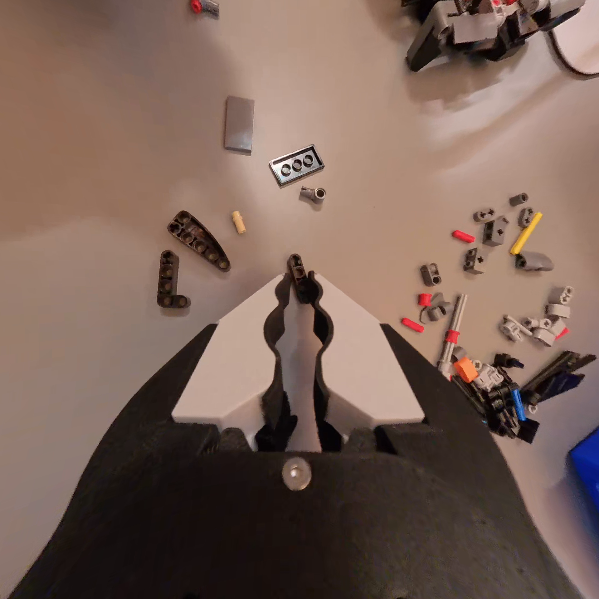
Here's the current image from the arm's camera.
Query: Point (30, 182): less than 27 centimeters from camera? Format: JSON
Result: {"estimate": true}
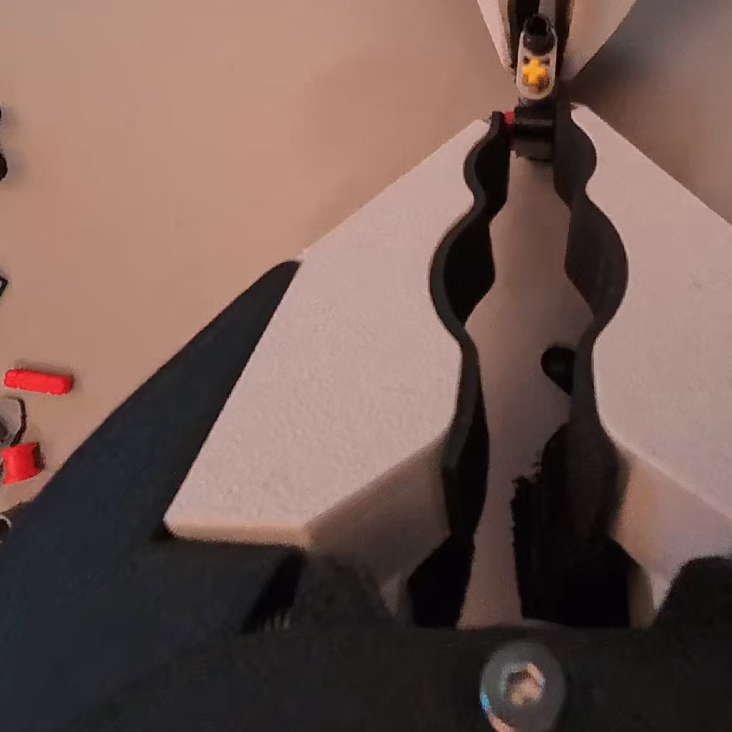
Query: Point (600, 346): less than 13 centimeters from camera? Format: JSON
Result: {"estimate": true}
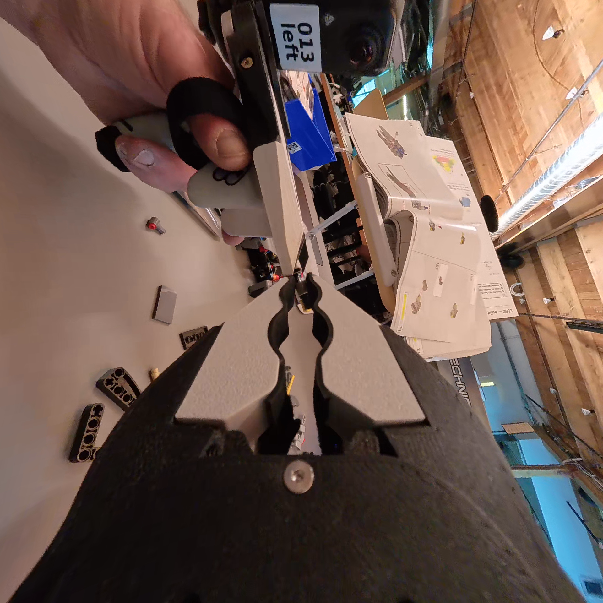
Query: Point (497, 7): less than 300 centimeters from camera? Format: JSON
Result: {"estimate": false}
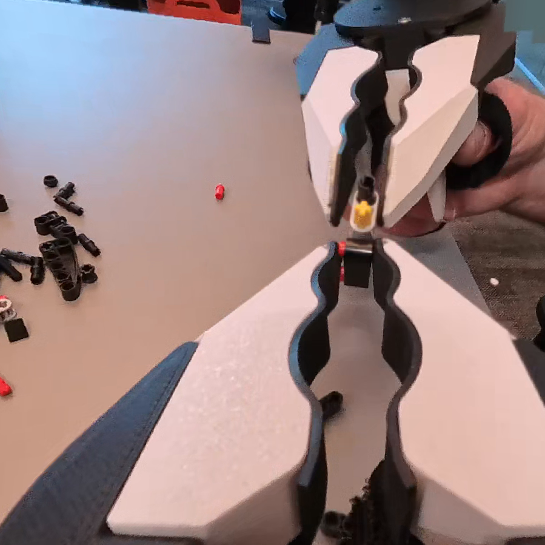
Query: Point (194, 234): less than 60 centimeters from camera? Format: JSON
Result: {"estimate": true}
